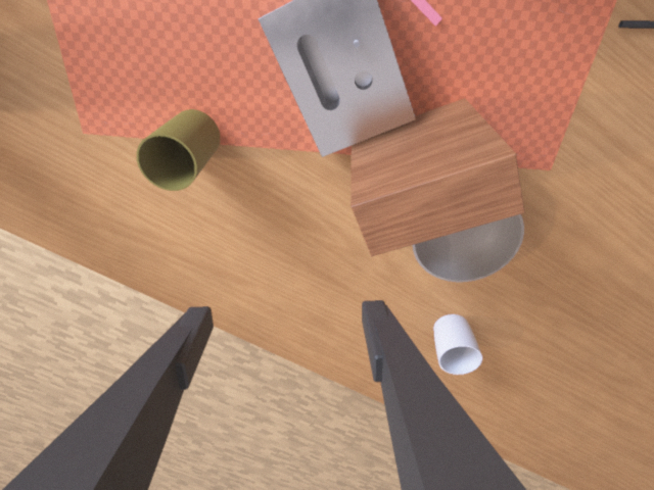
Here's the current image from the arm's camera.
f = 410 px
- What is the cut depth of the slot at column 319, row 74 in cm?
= 4
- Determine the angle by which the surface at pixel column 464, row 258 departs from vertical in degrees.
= 41
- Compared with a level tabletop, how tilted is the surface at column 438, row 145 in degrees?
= 90
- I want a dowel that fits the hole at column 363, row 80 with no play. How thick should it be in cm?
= 2
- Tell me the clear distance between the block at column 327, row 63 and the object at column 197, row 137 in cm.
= 10
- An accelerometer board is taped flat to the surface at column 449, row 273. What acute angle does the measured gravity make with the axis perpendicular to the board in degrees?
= 72
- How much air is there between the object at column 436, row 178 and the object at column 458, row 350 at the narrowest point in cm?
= 25
